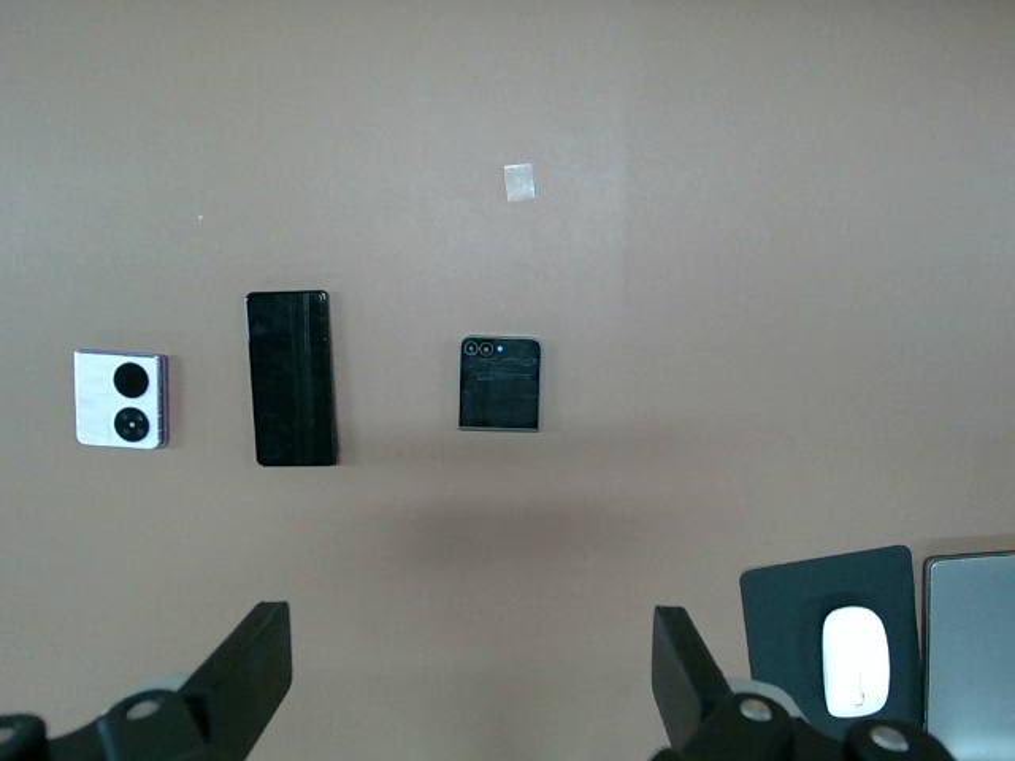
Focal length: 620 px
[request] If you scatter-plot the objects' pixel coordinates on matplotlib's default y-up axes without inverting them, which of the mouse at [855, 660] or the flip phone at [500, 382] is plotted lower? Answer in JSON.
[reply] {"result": "the flip phone"}
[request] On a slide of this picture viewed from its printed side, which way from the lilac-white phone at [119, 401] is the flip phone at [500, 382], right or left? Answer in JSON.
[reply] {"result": "right"}
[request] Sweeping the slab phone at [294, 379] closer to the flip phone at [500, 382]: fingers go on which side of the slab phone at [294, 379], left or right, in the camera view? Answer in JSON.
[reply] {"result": "left"}
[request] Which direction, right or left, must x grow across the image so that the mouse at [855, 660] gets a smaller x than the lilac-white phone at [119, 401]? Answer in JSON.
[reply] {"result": "left"}
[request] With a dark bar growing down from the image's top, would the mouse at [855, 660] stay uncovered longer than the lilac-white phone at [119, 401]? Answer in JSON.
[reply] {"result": "yes"}
